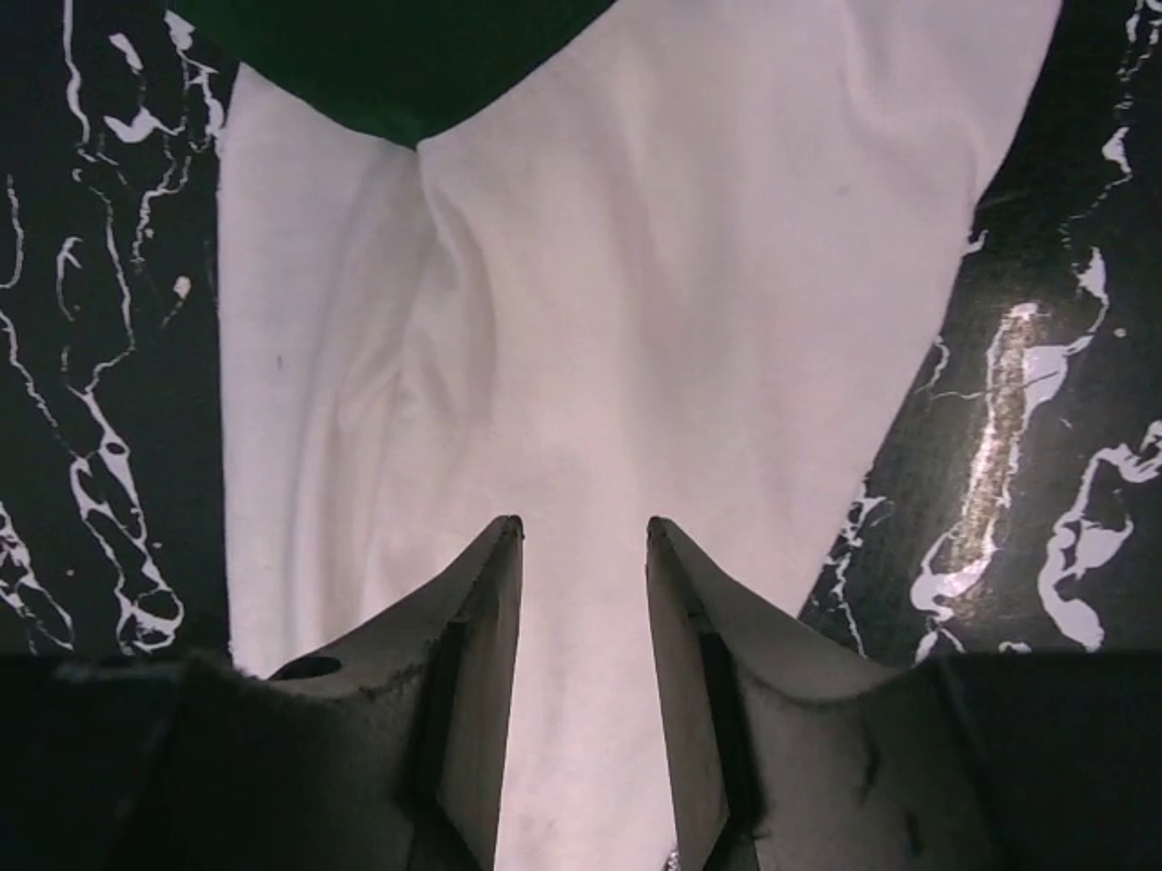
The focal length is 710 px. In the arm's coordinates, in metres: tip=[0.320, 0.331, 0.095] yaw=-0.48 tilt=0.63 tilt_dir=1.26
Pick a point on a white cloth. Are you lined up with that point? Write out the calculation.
White cloth: at (647, 291)
Spot straight below the gripper: (612, 446)
Error right in the picture ≈ 0.010 m
Error up in the picture ≈ 0.047 m
Picture right, in the arm's axes = (cos(yaw), sin(yaw)) = (cos(-0.48), sin(-0.48)) = (0.887, -0.462)
Picture up, in the arm's axes = (-sin(yaw), cos(yaw)) = (0.462, 0.887)
Move = error right · picture right + error up · picture up = 0.010 · (0.887, -0.462) + 0.047 · (0.462, 0.887) = (0.031, 0.037) m
New position = tip + move = (0.320, 0.331) + (0.031, 0.037) = (0.351, 0.368) m
Distance to move = √(0.031² + 0.037²) = 0.048 m
Lined up (within 0.02 m)? 0.048 ≥ 0.02, so no
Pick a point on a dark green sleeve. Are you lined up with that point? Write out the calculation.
Dark green sleeve: at (396, 68)
Spot straight below the gripper: (612, 446)
Error right in the picture ≈ -0.054 m
Error up in the picture ≈ 0.105 m
Picture right, in the arm's axes = (cos(yaw), sin(yaw)) = (cos(-0.48), sin(-0.48)) = (0.887, -0.462)
Picture up, in the arm's axes = (-sin(yaw), cos(yaw)) = (0.462, 0.887)
Move = error right · picture right + error up · picture up = -0.054 · (0.887, -0.462) + 0.105 · (0.462, 0.887) = (0.001, 0.118) m
New position = tip + move = (0.320, 0.331) + (0.001, 0.118) = (0.321, 0.449) m
Distance to move = √(0.001² + 0.118²) = 0.118 m
Lined up (within 0.02 m)? 0.118 ≥ 0.02, so no
